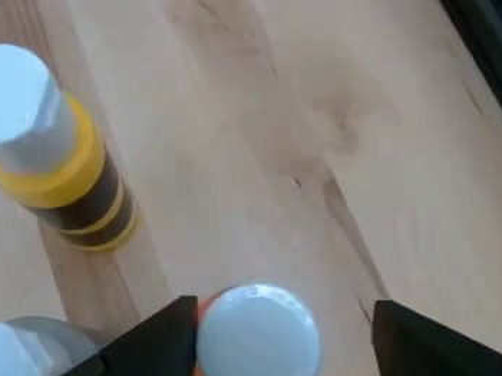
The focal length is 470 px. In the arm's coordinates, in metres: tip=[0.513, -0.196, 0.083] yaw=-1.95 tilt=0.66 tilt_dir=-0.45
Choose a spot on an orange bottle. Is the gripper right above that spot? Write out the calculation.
Orange bottle: pixel (254, 349)
Where the gripper would land: (289, 317)
Gap right in the image ≈ -0.009 m
Gap up in the image ≈ -0.008 m
Image right, in the arm's axes = (cos(yaw), sin(yaw)) = (cos(-1.95), sin(-1.95)) = (-0.370, -0.929)
Image up, in the arm's axes = (-sin(yaw), cos(yaw)) = (0.929, -0.370)
Move = gap right × image right + gap up × image up = -0.009 × (-0.370, -0.929) + (-0.008) × (0.929, -0.370) = (-0.004, 0.011) m
Target = tip + move = (0.513, -0.196) + (-0.004, 0.011) = (0.509, -0.185) m
Length of the move = √((-0.004)² + 0.011²) = 0.012 m
Lined up (within 0.02 m)? 0.012 < 0.02, so yes
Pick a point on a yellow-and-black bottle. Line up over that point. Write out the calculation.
Yellow-and-black bottle: pixel (42, 147)
Where the gripper would land: (289, 317)
Gap right in the image ≈ -0.062 m
Gap up in the image ≈ 0.041 m
Image right, in the arm's axes = (cos(yaw), sin(yaw)) = (cos(-1.95), sin(-1.95)) = (-0.370, -0.929)
Image up, in the arm's axes = (-sin(yaw), cos(yaw)) = (0.929, -0.370)
Move = gap right × image right + gap up × image up = -0.062 × (-0.370, -0.929) + 0.041 × (0.929, -0.370) = (0.061, 0.042) m
Target = tip + move = (0.513, -0.196) + (0.061, 0.042) = (0.574, -0.154) m
Length of the move = √(0.061² + 0.042²) = 0.074 m
Lined up before the move (within 0.02 m)? 0.074 ≥ 0.02, so no
